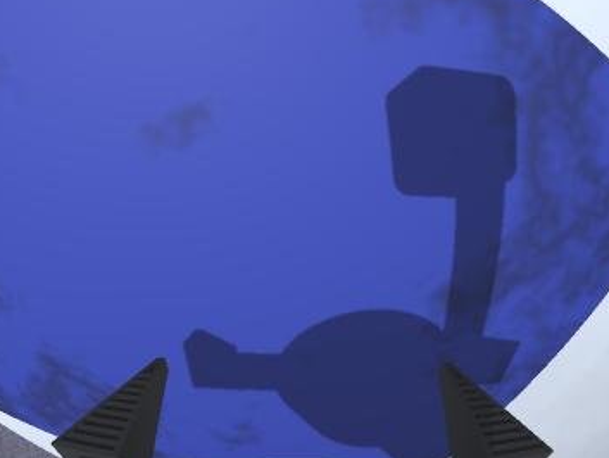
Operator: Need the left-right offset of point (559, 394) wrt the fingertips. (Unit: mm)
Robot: 145 mm right.
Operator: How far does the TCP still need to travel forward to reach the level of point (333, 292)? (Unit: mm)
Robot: 25 mm.
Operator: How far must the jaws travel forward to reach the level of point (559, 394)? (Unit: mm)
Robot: 25 mm.
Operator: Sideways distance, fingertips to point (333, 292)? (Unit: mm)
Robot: 10 mm right.
